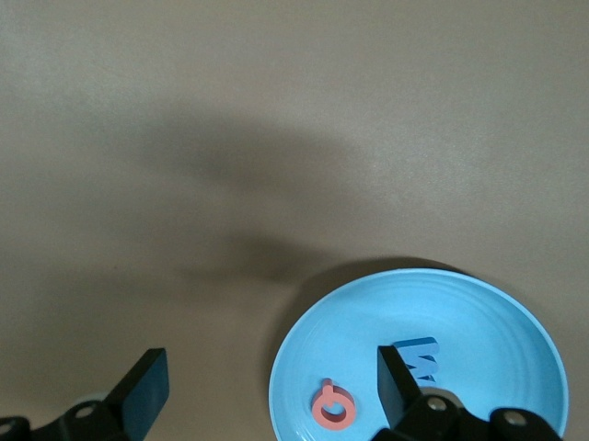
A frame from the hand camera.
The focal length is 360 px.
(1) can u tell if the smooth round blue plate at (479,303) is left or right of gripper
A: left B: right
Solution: B
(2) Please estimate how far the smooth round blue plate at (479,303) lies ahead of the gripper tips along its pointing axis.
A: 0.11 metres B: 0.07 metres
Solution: B
